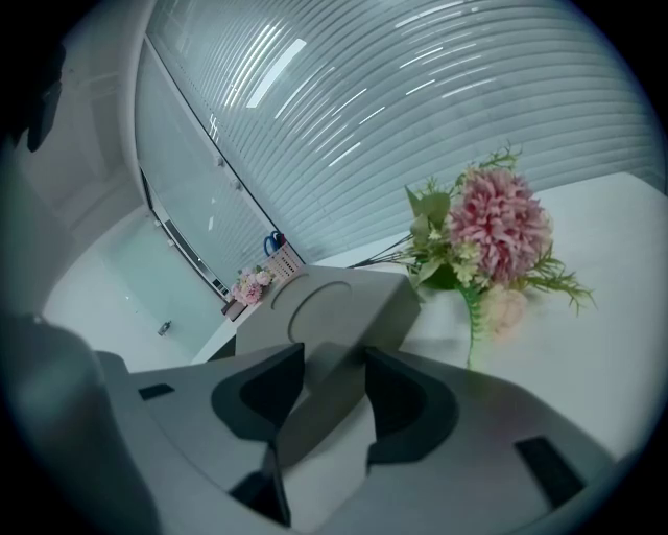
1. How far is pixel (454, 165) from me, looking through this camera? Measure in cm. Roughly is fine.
20 cm
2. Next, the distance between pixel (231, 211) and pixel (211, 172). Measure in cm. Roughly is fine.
16 cm
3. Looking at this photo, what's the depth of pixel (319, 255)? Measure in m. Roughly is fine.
0.48 m
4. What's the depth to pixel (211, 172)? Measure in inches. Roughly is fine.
17 in
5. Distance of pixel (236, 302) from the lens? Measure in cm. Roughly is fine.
50 cm
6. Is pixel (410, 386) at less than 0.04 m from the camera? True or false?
false
